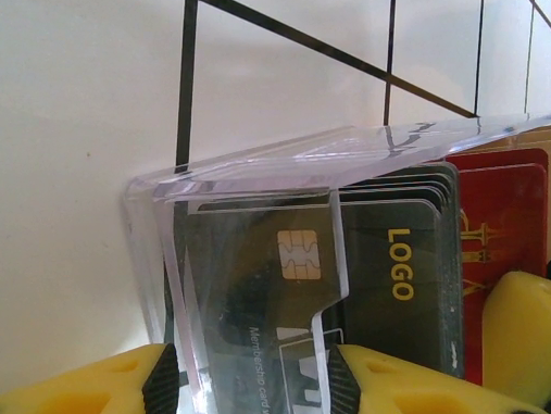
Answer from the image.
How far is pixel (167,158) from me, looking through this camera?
105 millimetres.

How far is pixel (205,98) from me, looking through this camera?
112 millimetres.

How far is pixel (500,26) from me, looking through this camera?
277 millimetres.

